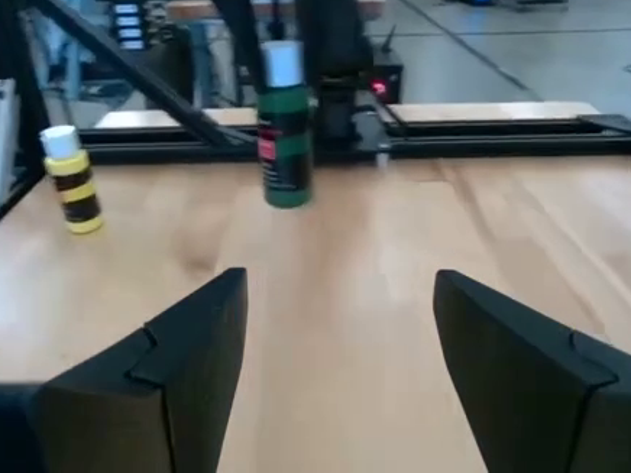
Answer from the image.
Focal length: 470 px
Looking at this photo directly, which side of the picture is the yellow bottle located at (67,162) on, right or left?
Answer: Left
If you crop this photo from the bottom edge upward, is the white cap located at (282,51) the last of the two to be cut away, compared with the green paint bottle located at (285,145)?
Answer: Yes
Would it be incorrect to say the yellow bottle located at (67,162) sits farther from the lens than the green paint bottle located at (285,145)?
Answer: No
Reading across the image the way English is read, which one comes later, the yellow bottle located at (67,162) or the green paint bottle located at (285,145)?
Answer: The green paint bottle
If this image loads line by line from the top down, which of the white cap located at (282,51) or the yellow bottle located at (67,162) appears on screen first?
Answer: The white cap
If the gripper always grabs whichever remaining object is closest to the camera, would it grab the green paint bottle located at (285,145) later than the yellow bottle located at (67,162)?
Answer: No
